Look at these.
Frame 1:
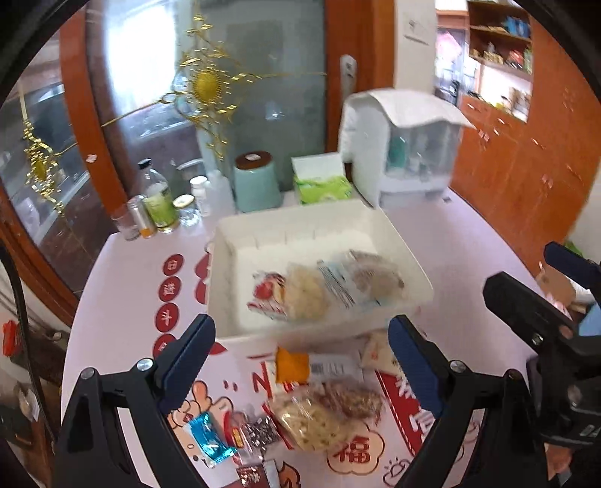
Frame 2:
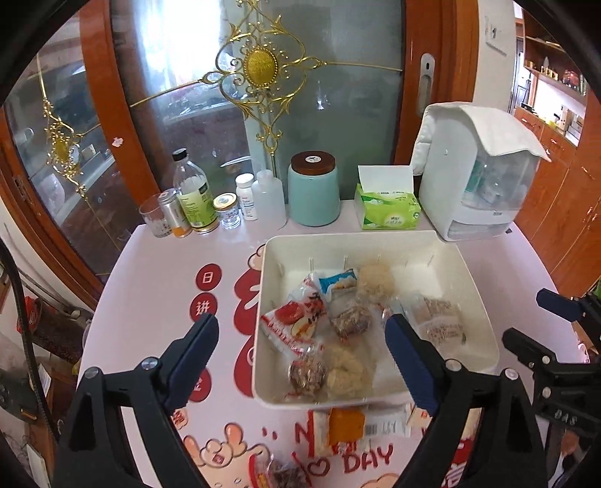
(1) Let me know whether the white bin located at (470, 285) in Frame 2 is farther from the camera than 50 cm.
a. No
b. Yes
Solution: a
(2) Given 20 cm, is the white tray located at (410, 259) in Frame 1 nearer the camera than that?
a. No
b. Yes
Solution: a
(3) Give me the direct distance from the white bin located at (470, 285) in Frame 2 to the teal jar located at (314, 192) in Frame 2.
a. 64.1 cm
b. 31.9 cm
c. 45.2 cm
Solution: b
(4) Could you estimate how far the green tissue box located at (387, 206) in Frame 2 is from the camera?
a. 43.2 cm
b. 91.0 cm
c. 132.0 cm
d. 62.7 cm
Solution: a
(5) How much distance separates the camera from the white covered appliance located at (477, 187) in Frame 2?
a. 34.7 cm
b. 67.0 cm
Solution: a
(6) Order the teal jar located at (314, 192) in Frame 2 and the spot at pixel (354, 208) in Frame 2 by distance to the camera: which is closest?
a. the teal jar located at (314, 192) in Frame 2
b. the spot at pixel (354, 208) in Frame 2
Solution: a
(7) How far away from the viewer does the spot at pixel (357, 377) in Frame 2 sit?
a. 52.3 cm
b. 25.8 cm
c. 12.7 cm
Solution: b
